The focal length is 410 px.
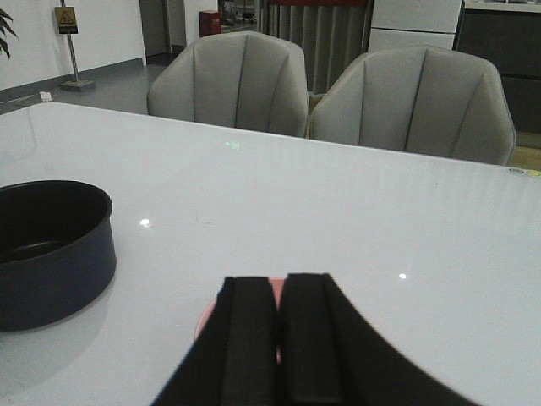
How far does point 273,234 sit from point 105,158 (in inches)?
15.89

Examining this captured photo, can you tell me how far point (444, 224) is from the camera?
60.0cm

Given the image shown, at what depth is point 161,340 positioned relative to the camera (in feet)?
1.305

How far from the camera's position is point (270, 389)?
0.073 meters

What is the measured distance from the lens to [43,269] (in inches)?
14.48

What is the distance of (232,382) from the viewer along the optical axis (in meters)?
0.074

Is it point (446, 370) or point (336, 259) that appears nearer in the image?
point (446, 370)

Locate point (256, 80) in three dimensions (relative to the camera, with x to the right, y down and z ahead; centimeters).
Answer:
(-5.0, -32.7, 119.6)

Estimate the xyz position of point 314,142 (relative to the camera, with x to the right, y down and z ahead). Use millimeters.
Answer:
(88, -111, 886)

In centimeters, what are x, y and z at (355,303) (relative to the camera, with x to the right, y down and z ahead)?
(8.8, 11.8, 44.9)

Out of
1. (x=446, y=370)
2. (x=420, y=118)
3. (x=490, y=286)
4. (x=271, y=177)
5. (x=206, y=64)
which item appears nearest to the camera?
(x=446, y=370)

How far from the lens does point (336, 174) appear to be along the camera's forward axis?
74.5 centimetres

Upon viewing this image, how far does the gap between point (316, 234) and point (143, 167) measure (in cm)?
36.3

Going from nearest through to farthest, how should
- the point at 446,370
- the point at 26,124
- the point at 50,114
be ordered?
1. the point at 446,370
2. the point at 26,124
3. the point at 50,114

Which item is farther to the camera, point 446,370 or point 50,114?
point 50,114

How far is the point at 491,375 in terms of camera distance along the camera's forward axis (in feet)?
1.226

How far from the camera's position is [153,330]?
0.408 m

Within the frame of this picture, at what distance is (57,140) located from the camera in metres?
0.859

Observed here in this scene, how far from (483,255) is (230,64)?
91.9cm

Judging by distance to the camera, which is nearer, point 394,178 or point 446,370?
point 446,370

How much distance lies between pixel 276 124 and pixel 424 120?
389 mm

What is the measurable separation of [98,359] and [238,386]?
356 mm

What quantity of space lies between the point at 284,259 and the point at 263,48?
83.4cm
